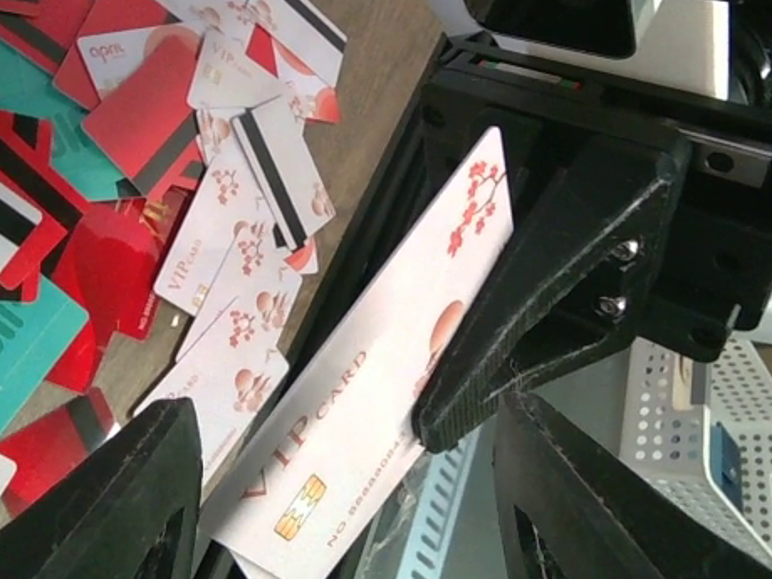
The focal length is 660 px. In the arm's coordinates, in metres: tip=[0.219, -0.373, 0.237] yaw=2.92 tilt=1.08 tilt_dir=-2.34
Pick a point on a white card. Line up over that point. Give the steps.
White card: at (297, 499)
Where the gripper would land: (288, 439)
Error right in the picture ~ 0.009 m
Error up in the picture ~ -0.008 m
Picture right, in the arm's axes = (cos(yaw), sin(yaw)) = (cos(2.92), sin(2.92)) = (-0.976, 0.220)
Picture up, in the arm's axes = (-sin(yaw), cos(yaw)) = (-0.220, -0.976)
Move = error right * picture right + error up * picture up = 0.009 * (-0.976, 0.220) + (-0.008) * (-0.220, -0.976) = (-0.007, 0.010) m
Target = tip + move = (0.219, -0.373) + (-0.007, 0.010) = (0.212, -0.363) m
Distance to move = sqrt((-0.007)**2 + 0.010**2) = 0.012 m
Lined up already (within 0.02 m)? 0.012 < 0.02, so yes
